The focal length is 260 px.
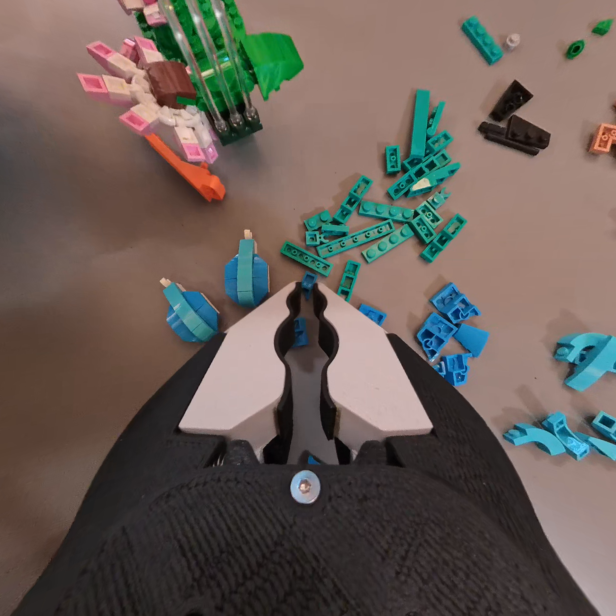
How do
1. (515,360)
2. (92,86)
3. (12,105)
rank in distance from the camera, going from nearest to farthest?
1. (92,86)
2. (515,360)
3. (12,105)

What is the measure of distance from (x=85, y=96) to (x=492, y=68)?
26.5cm

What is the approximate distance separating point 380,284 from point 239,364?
0.337 feet

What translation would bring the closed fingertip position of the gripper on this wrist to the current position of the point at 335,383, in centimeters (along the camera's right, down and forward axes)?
(0.9, 3.6, -7.7)

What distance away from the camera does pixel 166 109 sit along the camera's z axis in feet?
0.380

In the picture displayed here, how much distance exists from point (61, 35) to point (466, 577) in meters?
0.327

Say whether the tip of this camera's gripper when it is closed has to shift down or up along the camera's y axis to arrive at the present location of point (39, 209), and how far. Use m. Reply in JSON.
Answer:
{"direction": "up", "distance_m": 0.049}

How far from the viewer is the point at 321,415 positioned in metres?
0.086

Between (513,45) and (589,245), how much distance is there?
0.132 meters

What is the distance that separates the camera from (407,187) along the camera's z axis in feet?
0.497

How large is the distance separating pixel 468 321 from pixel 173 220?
0.190 meters

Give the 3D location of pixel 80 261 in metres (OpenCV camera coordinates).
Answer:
(-0.143, -0.029, 0.162)

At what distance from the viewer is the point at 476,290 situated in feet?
0.501

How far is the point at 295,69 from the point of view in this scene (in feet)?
0.404

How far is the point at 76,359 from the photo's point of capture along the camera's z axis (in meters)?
0.157

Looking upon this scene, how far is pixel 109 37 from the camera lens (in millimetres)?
175

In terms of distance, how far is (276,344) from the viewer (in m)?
0.093

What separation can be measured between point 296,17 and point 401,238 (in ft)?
0.539

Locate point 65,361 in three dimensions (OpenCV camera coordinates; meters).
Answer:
(-0.147, 0.033, 0.157)

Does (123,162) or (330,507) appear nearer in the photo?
(330,507)

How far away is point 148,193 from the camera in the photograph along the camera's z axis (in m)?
0.165

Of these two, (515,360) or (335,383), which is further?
(515,360)

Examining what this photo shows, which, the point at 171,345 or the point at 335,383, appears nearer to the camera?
the point at 335,383

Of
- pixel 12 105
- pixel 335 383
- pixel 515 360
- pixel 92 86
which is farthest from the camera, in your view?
pixel 12 105

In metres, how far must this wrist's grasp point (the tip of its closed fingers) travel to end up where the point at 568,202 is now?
0.164

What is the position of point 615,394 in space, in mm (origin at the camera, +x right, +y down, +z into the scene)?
(172, 48, 145)

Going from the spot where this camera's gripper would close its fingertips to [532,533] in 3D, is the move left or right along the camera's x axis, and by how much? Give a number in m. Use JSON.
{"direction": "right", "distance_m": 0.041}
